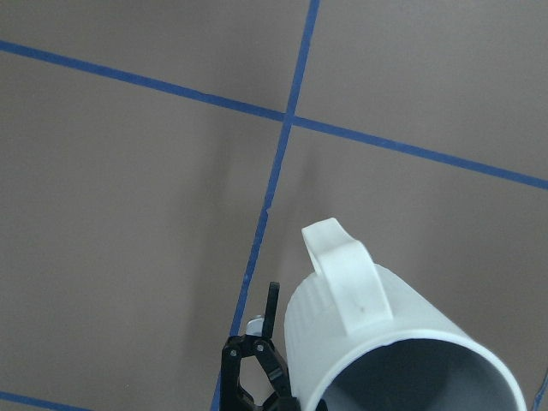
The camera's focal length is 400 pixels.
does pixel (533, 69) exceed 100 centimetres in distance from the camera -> No.
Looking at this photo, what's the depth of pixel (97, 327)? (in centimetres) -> 46 centimetres.
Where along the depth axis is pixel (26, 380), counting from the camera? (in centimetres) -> 47 centimetres.
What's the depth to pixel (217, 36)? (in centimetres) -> 42 centimetres.
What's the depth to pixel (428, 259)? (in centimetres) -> 46 centimetres.
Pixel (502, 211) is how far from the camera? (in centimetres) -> 46 centimetres.
